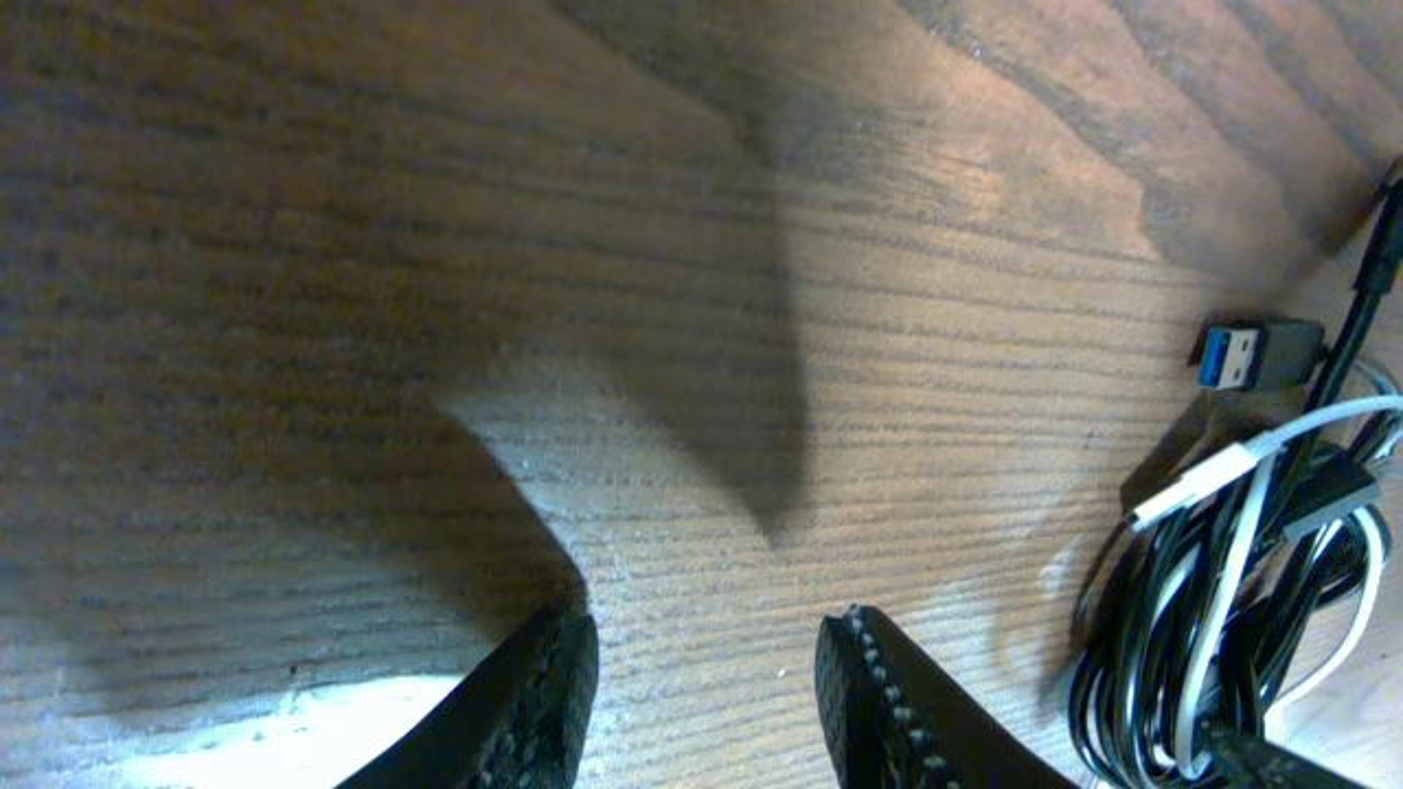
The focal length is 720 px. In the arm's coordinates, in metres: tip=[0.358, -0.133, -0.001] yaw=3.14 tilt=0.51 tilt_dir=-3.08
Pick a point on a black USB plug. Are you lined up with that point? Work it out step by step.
Black USB plug: pixel (1263, 353)
Spot straight below the gripper: (664, 601)
Error right in the picture ≈ 0.136 m
Error up in the picture ≈ 0.018 m
Picture right, in the arm's axes = (cos(yaw), sin(yaw)) = (cos(3.14), sin(3.14)) = (-1.000, 0.002)
Picture up, in the arm's axes = (-sin(yaw), cos(yaw)) = (-0.002, -1.000)
Move = error right × picture right + error up × picture up = 0.136 × (-1.000, 0.002) + 0.018 × (-0.002, -1.000) = (-0.136, -0.018) m
Target = tip + move = (0.358, -0.133) + (-0.136, -0.018) = (0.222, -0.151) m
Distance to move = √((-0.136)² + (-0.018)²) = 0.137 m
Lined up (within 0.02 m)? 0.137 ≥ 0.02, so no
